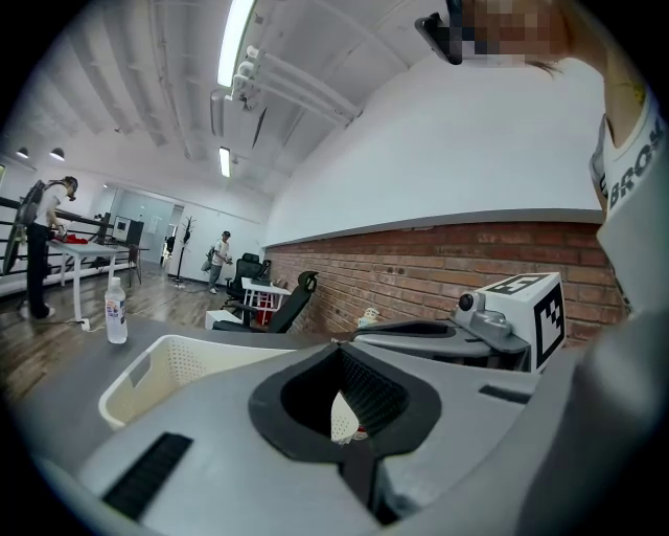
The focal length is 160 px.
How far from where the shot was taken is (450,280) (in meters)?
0.60

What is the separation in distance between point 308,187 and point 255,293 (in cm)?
155.2

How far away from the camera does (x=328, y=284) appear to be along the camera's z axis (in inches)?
53.28

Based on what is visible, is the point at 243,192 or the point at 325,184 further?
the point at 243,192

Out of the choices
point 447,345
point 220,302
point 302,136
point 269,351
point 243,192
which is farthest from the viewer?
point 243,192

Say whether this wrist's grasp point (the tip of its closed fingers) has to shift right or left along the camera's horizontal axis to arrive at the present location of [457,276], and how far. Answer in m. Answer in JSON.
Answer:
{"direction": "right", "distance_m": 0.511}

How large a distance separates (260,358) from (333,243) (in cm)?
119.2

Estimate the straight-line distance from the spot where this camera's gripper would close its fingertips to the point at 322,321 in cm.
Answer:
127.7

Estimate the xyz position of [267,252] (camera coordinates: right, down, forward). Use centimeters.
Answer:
(-188.3, -36.5, 415.8)

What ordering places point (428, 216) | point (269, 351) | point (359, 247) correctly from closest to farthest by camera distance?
1. point (269, 351)
2. point (428, 216)
3. point (359, 247)

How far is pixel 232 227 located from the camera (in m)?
4.10

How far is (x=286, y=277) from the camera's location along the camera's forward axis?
2.30m

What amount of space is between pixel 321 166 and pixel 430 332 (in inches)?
83.52

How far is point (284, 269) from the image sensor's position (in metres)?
2.49

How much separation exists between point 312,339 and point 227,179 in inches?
206.65

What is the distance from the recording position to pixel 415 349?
0.328ft

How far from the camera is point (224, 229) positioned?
3977mm

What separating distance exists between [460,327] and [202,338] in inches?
29.58

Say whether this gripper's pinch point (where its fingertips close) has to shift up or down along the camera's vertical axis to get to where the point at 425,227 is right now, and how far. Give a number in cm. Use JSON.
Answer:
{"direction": "up", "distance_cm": 24.9}

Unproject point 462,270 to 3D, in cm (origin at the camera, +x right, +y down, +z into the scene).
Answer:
(53.6, 1.9, 56.3)

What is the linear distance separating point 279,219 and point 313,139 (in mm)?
1615

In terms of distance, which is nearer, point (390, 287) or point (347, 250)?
point (390, 287)

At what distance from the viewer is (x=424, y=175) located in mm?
638

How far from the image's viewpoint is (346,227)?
107.7 cm

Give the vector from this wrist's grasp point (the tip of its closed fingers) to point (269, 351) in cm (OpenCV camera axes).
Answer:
(-17.1, 15.6, 23.6)

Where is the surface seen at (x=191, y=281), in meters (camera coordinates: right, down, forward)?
(-4.048, 0.425, 3.558)

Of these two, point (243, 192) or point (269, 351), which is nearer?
point (269, 351)
